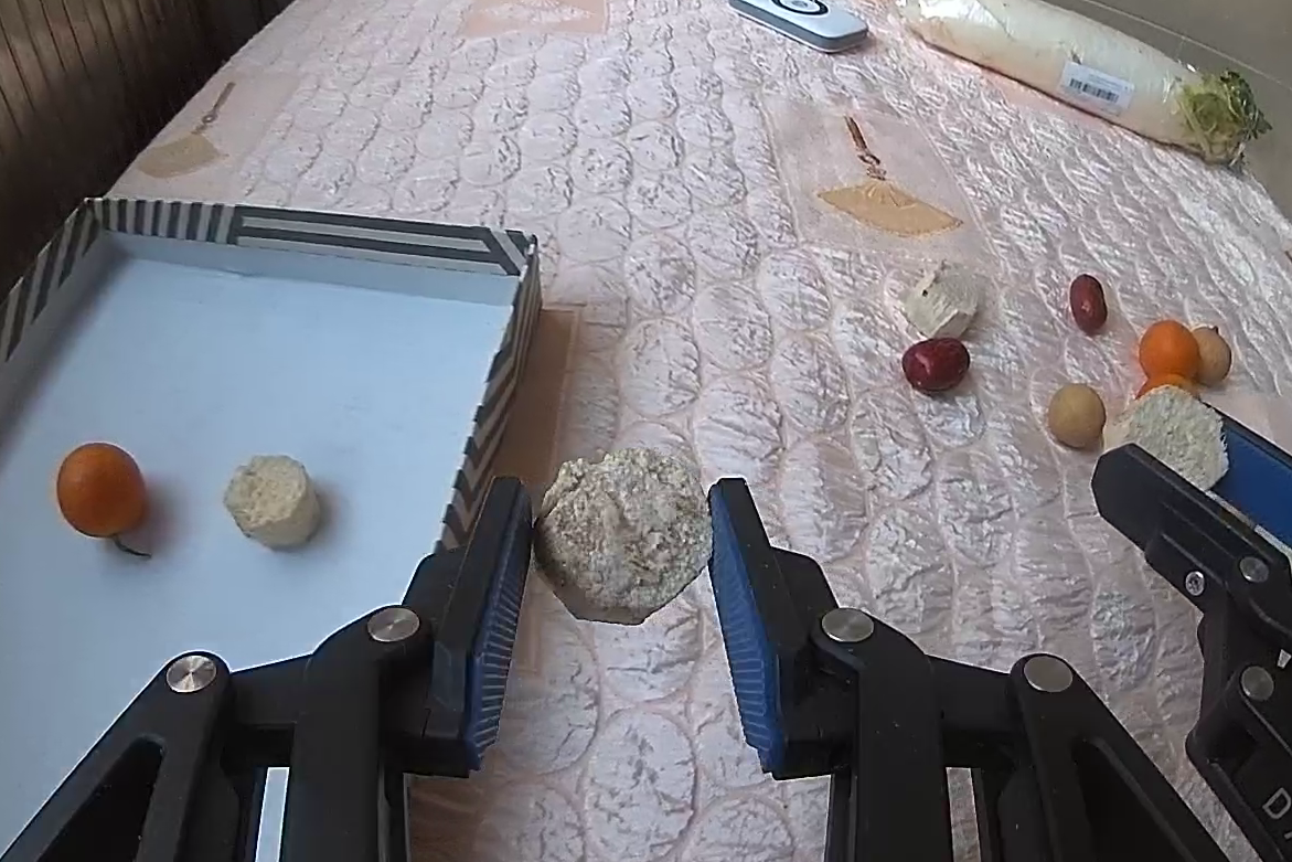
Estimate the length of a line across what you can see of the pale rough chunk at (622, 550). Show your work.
Real size ~ 3.0 cm
Edges: (622, 450), (622, 623)
Size in the image = 623 - 450 = 173 px
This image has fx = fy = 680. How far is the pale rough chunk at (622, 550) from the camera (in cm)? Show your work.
Depth = focal length * real size / size in the image = 680 * 3.0 / 173 = 11.8 cm
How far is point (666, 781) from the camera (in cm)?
15.2
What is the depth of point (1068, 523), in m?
0.20
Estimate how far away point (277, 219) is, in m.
0.24
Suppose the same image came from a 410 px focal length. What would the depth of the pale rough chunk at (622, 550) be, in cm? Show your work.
Depth = focal length * real size / size in the image = 410 * 3.0 / 173 = 7.1 cm
